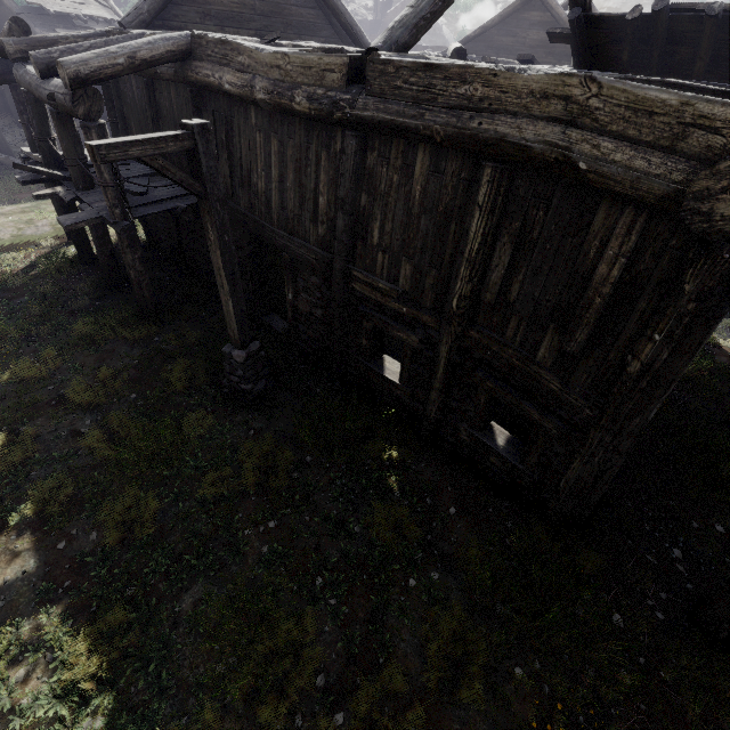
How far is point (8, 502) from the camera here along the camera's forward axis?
563 centimetres

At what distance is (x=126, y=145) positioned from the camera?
4.10m

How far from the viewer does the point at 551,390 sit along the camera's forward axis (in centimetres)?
485

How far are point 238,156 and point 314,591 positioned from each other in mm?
8152

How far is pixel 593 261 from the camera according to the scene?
3.97m

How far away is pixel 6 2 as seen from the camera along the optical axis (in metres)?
17.2

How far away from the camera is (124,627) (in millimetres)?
4445

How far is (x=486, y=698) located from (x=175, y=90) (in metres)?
12.2

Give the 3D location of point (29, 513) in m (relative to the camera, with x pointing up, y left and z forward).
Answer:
(-2.24, 5.05, 5.48)

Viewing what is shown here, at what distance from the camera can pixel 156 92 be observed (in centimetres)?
888

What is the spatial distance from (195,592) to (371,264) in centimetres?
548

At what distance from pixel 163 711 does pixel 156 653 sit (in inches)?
23.0

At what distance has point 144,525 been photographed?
5496 mm

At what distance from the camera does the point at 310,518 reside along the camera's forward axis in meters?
5.70

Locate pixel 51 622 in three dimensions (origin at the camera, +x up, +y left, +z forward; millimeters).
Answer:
(-3188, 3880, 4523)

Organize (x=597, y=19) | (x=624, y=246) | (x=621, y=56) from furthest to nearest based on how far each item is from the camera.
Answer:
(x=621, y=56) → (x=597, y=19) → (x=624, y=246)

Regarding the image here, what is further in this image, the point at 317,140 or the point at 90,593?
the point at 317,140

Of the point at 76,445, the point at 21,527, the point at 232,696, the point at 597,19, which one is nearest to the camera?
the point at 232,696

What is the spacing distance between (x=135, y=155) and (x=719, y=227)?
5.89 m

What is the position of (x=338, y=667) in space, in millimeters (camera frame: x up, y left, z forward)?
(-3572, 316, 4305)

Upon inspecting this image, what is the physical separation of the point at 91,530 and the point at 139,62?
8223 mm

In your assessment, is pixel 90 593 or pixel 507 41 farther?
pixel 507 41
